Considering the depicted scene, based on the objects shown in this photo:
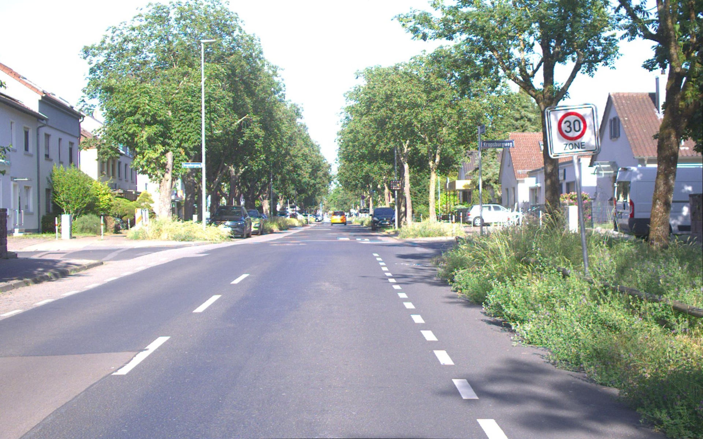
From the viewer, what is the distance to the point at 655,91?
56.2 metres

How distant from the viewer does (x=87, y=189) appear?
6535 cm

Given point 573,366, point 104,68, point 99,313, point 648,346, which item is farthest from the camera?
point 104,68

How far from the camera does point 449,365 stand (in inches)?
463

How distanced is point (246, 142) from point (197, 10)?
11.6 meters

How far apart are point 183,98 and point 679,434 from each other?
1947 inches

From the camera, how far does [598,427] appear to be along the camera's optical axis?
8693 millimetres

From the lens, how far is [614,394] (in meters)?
10.3

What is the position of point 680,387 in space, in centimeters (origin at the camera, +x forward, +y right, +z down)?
(859, 227, 117)

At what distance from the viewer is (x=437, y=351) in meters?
12.9

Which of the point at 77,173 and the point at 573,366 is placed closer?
the point at 573,366

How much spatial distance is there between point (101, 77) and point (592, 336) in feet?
180

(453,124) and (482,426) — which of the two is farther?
(453,124)

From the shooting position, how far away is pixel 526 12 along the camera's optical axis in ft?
91.2

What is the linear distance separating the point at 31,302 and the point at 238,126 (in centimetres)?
4525

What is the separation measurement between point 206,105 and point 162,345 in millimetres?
43226

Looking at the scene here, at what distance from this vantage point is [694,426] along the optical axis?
8272mm

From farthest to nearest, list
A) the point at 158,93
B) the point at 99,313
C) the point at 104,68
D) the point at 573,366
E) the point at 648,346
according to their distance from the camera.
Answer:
1. the point at 104,68
2. the point at 158,93
3. the point at 99,313
4. the point at 573,366
5. the point at 648,346

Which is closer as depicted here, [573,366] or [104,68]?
[573,366]

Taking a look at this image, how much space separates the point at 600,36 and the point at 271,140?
140 feet

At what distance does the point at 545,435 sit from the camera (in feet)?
27.5

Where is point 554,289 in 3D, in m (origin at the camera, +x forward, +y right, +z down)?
(14.28, 2.34, 0.84)

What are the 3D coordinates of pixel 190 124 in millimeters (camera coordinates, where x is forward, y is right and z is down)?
(55903, -7054, -3987)
